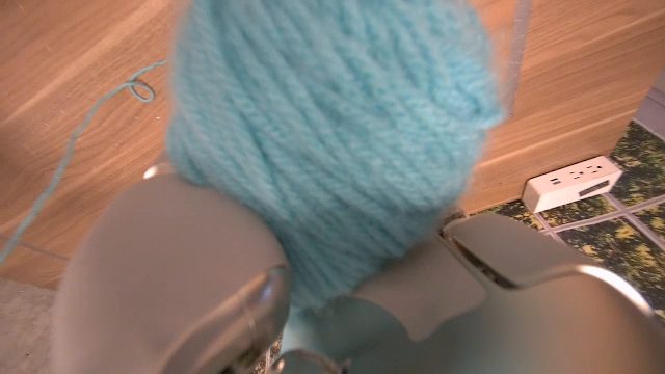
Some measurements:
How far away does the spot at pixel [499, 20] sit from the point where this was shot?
It's roughly 0.274 metres from the lens.
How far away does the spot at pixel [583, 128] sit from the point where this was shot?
It's roughly 0.403 metres from the lens.
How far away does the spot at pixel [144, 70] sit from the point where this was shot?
It's roughly 0.282 metres from the lens.
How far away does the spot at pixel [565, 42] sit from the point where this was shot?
It's roughly 0.299 metres from the lens.
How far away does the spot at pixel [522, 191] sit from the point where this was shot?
It's roughly 0.521 metres from the lens.
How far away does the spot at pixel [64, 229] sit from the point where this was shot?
It's roughly 0.501 metres from the lens.
